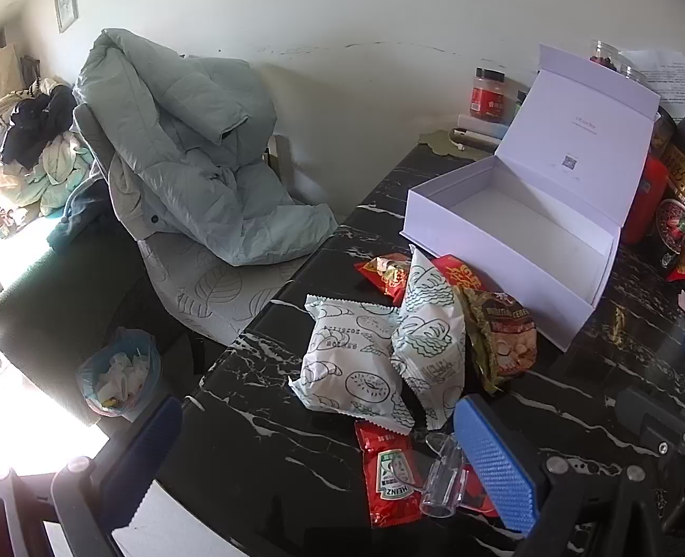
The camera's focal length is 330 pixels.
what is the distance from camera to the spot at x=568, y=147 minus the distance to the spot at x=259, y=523 Estimated 21.3 cm.
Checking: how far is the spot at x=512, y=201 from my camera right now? Maybe 44.1 cm.
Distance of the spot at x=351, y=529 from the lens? Roughly 15.8 cm from the viewpoint.
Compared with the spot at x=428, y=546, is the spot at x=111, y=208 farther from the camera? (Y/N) Y.
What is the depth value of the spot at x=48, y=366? It's 59.4 cm away.
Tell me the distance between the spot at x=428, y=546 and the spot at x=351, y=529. roughly 5.2 cm
